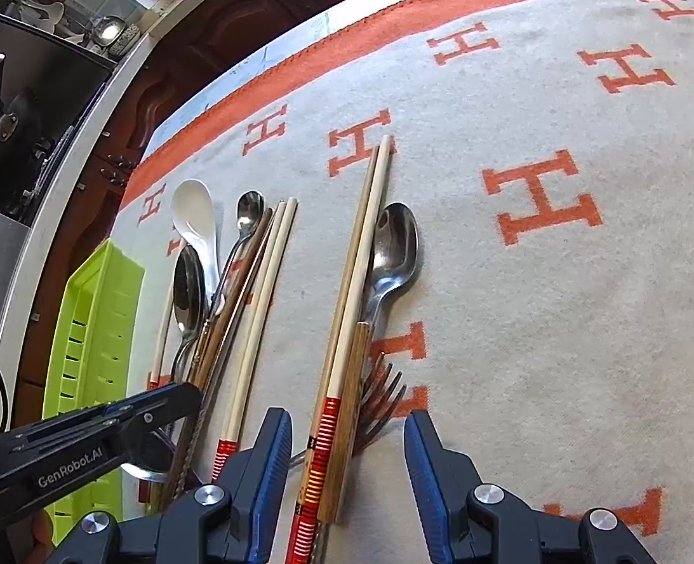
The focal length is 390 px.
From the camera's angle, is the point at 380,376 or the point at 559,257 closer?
the point at 559,257

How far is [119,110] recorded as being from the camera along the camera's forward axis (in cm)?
63.7

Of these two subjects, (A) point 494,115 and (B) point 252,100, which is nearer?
(A) point 494,115

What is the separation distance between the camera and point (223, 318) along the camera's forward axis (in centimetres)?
23.5

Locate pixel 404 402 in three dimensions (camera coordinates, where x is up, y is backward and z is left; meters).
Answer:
(-0.050, -0.156, -0.024)

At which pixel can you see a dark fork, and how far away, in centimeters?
(383, 399), 16.1 centimeters

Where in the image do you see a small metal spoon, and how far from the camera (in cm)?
[393,252], 18.0 cm

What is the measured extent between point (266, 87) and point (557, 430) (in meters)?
0.38

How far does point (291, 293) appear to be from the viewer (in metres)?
0.22

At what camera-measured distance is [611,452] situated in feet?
0.34

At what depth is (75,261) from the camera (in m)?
0.51

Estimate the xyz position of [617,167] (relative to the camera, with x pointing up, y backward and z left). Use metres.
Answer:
(0.057, -0.143, -0.124)

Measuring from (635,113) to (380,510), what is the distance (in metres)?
0.23

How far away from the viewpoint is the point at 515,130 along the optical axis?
0.591ft

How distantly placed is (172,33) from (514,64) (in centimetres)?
90.1

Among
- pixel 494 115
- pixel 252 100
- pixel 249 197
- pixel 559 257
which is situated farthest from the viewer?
pixel 252 100

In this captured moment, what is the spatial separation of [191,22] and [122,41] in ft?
0.84

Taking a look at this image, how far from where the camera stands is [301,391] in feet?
0.61

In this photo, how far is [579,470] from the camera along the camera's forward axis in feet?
0.35
